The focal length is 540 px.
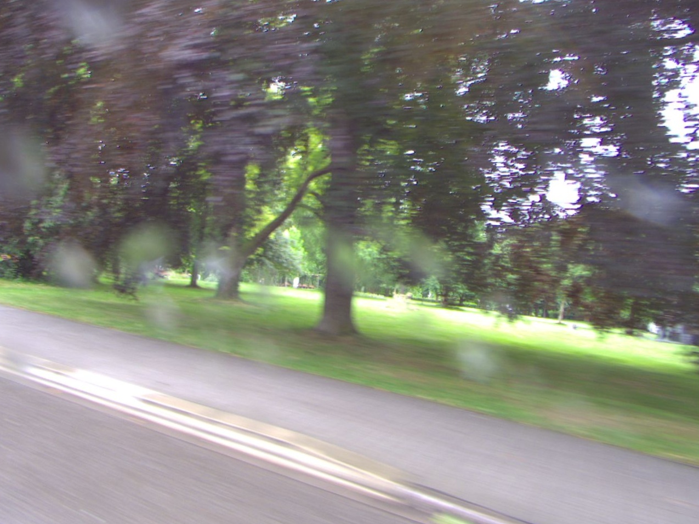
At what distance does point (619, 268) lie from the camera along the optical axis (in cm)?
539

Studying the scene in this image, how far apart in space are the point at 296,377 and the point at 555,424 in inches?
133

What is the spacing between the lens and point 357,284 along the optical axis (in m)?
12.7

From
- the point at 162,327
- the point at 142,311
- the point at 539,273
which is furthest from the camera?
the point at 539,273

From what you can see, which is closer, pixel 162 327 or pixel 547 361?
pixel 162 327

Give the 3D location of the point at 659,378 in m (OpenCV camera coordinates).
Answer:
(7.37, 2.72, 13.87)

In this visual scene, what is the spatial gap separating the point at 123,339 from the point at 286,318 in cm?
1054

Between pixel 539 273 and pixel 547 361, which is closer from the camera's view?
pixel 547 361

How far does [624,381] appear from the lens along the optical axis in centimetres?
1219

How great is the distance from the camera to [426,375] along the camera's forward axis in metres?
8.98

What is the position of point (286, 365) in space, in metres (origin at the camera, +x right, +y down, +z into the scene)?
(-1.02, 1.60, 8.55)

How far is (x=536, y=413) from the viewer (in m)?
7.38

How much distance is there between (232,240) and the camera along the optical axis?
22407mm

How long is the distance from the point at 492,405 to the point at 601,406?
74.8 inches

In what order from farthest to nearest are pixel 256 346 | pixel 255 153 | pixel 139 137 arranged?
pixel 256 346 → pixel 139 137 → pixel 255 153

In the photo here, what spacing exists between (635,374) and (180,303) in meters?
14.8

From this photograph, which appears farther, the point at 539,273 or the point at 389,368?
the point at 539,273

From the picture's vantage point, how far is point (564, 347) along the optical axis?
2109cm

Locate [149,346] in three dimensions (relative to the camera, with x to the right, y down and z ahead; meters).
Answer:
(-3.33, 1.35, 8.67)

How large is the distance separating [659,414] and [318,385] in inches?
192

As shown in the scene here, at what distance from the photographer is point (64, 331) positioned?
8.87m

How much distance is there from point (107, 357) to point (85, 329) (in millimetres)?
2781

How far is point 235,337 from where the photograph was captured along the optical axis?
1092 centimetres
